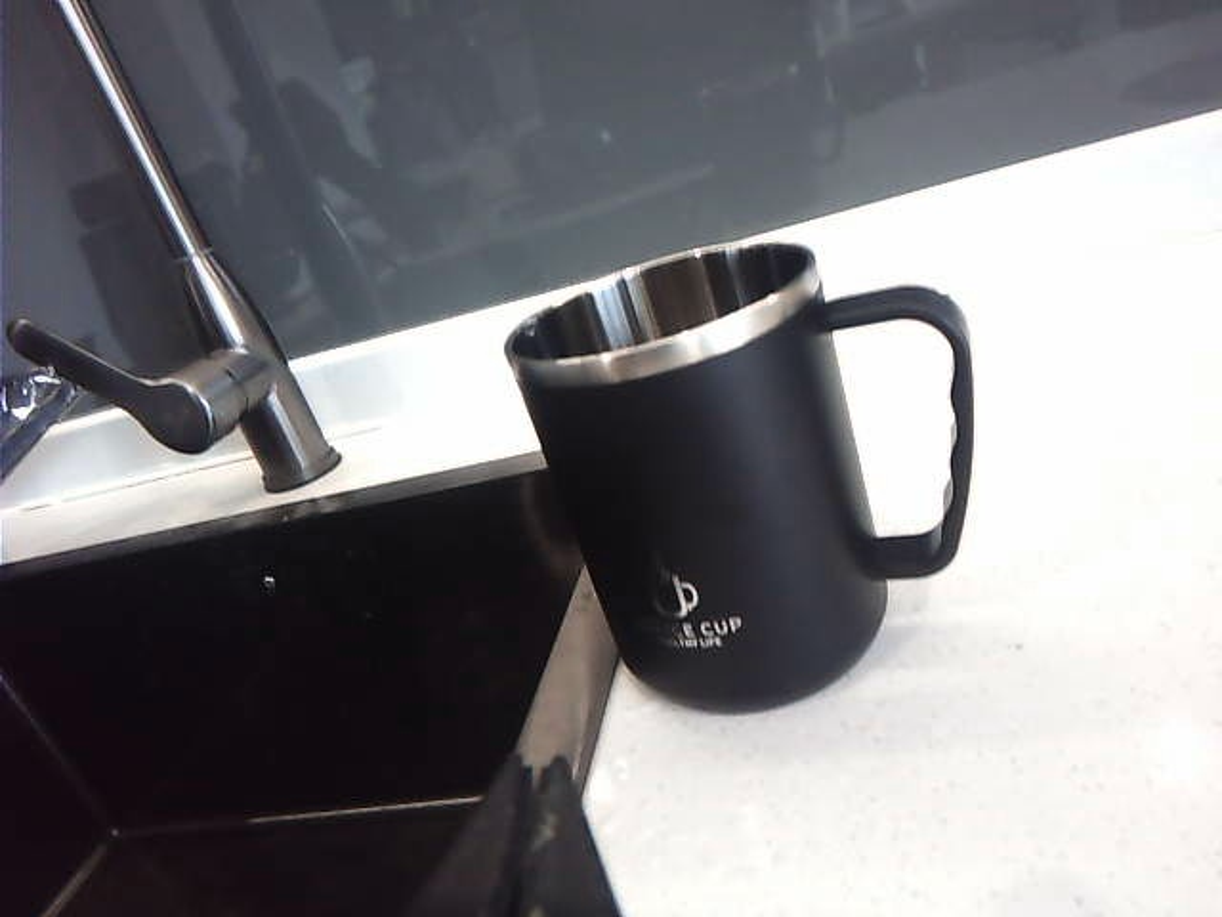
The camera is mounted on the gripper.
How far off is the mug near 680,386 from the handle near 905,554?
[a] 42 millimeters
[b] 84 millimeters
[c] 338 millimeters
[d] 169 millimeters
[b] 84 millimeters

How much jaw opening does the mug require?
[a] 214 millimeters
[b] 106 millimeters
[b] 106 millimeters

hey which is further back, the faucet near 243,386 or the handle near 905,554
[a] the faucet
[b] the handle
[a] the faucet

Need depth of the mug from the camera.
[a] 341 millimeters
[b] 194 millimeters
[b] 194 millimeters

